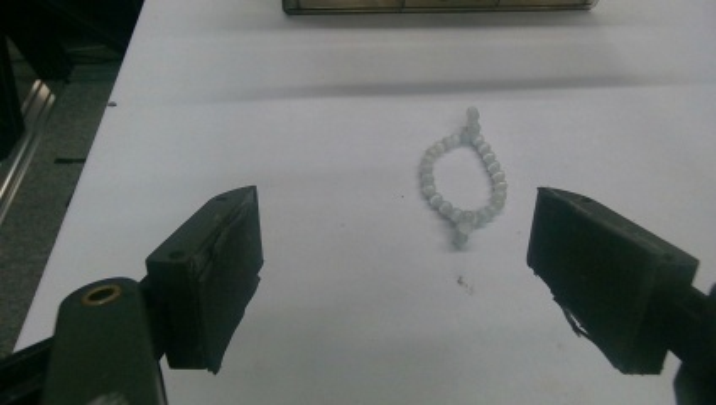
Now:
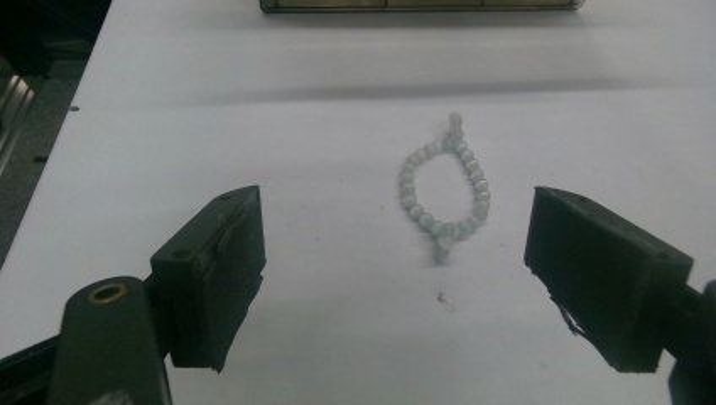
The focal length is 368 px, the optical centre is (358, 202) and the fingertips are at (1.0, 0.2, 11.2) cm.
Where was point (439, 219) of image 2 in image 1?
[458, 207]
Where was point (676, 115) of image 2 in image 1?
[689, 111]
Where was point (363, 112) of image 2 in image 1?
[383, 107]
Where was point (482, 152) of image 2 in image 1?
[498, 145]
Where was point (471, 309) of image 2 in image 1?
[491, 291]
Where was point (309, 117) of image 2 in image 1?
[331, 112]
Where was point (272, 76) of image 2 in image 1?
[295, 74]
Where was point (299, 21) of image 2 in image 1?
[319, 22]
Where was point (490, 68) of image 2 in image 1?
[505, 66]
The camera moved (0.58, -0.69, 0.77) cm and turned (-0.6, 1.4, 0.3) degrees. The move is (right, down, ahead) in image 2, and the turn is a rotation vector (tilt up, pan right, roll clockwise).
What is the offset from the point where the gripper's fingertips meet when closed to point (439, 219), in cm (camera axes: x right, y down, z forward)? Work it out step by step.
Same point in image 1: (458, 207)
Lens distortion: small
Without the rotation = (458, 207) rotated by (0.6, -1.4, -0.3) degrees = (448, 203)
Shift in y = 203 - 219 = -16 px
Pixels from centre = 203 - 202 = 1 px
Depth = (focal length · move down - pixels from centre · move ahead) / shift = (368 · (-0.69) - 1 · 0.77) / (-16) = (-253.92 - 0.77) / (-16) = -254.69 / (-16) = 15.9 cm
Right of the camera = (x - centre x) · depth / focal length = (439 - 358) · 15.9 / 368 = 3.5 cm
Down from the camera = (y - centre y) · depth / focal length = (219 - 202) · 15.9 / 368 = 0.7 cm
From the fingertips = (right, down, depth) - fingertips = (3.5, 0.7, 15.9) - (1.0, 0.2, 11.2) = (2.5, 0.5, 4.7) cm
Between the fingers? no
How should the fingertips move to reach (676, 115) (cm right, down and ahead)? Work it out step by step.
Same point in image 1: (689, 111)
Lens distortion: small
Without the rotation = (689, 111) rotated by (0.6, -1.4, -0.3) degrees = (673, 107)
Shift in y = 107 - 115 = -8 px, too small to triangulate
Depth by eye ≈ 21.4 cm
Right of the camera ≈ 18.7 cm
Down from the camera ≈ -5.1 cm
From the fingertips = (right, down, depth) - fingertips = (18.7, -5.1, 21.4) - (1.0, 0.2, 11.2) = (17.7, -5.3, 10.2) cm
Between the fingers? no
